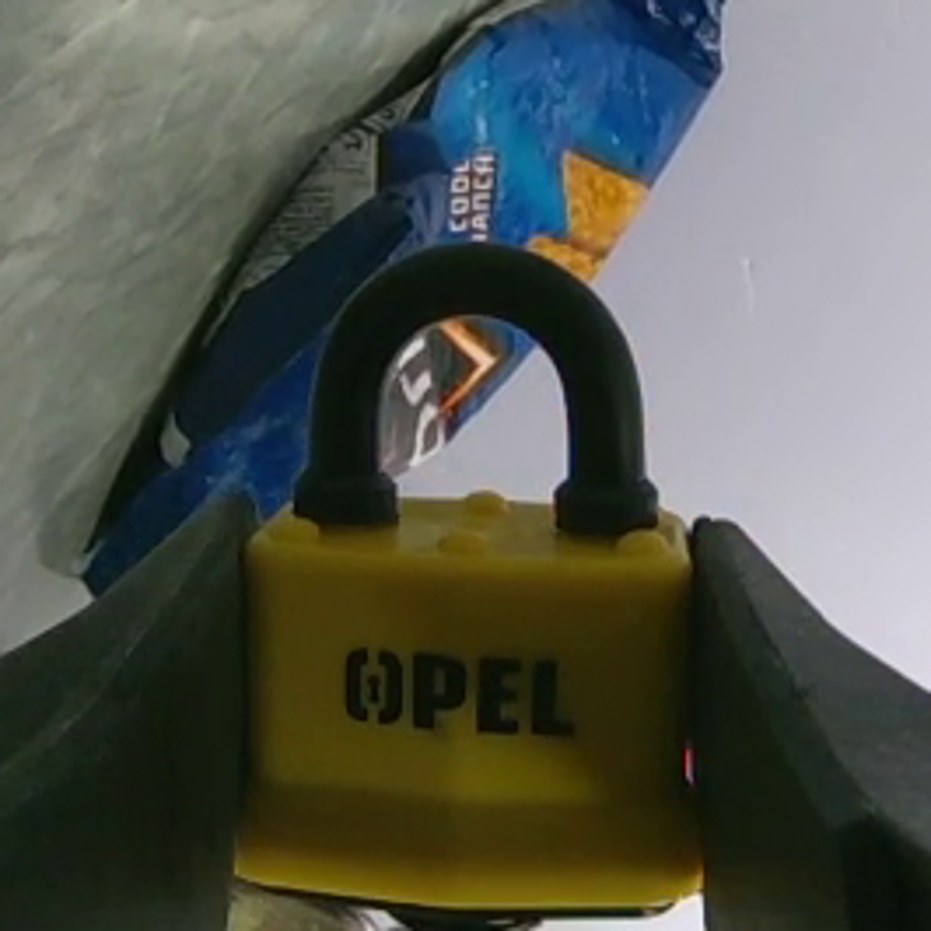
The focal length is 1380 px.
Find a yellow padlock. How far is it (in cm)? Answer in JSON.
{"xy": [467, 715], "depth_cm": 12.7}
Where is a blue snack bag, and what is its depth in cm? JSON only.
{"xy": [537, 138], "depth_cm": 47.2}
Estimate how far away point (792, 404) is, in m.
0.625
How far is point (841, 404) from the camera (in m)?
0.621
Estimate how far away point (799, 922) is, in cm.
7.9
